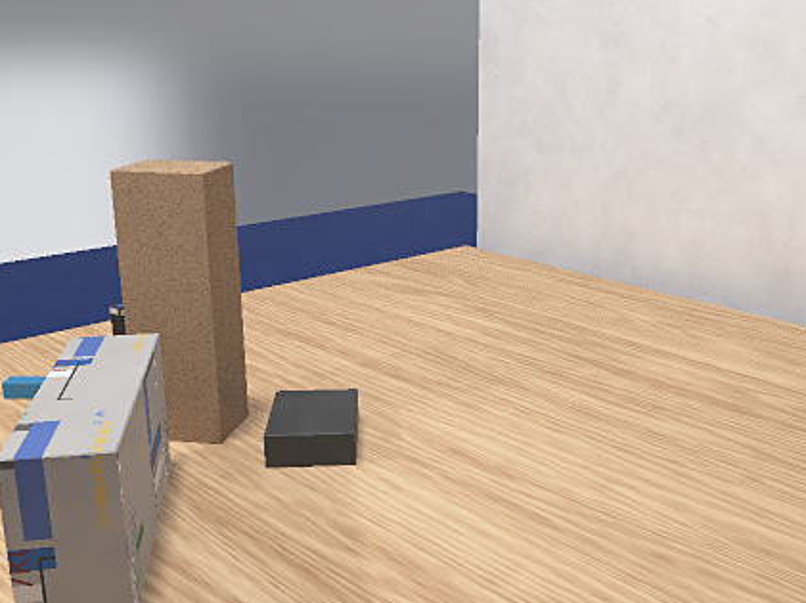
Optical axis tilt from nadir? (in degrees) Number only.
74
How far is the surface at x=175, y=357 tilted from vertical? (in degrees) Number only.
0
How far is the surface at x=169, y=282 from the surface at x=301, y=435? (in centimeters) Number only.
12.7
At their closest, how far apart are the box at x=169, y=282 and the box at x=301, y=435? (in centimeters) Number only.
2.2
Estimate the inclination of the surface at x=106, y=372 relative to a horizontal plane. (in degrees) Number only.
0
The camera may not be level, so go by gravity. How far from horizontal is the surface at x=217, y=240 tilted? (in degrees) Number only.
90
